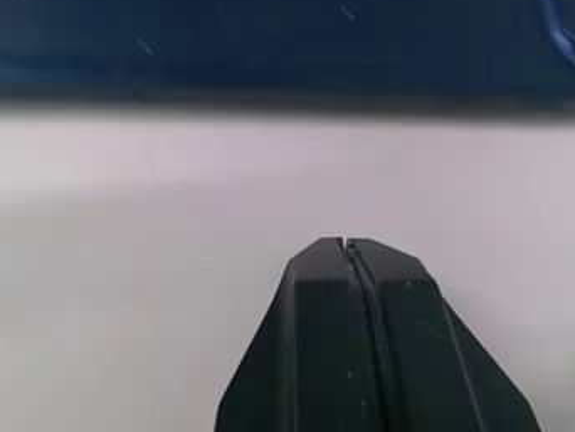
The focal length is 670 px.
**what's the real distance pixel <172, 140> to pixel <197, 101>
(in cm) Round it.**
1 cm

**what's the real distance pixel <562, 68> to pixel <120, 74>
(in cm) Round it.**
9 cm

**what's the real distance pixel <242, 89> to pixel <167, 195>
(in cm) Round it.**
2 cm

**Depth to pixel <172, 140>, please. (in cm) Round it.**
11 cm

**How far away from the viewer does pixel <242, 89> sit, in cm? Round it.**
11 cm

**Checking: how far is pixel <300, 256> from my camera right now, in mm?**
85 mm

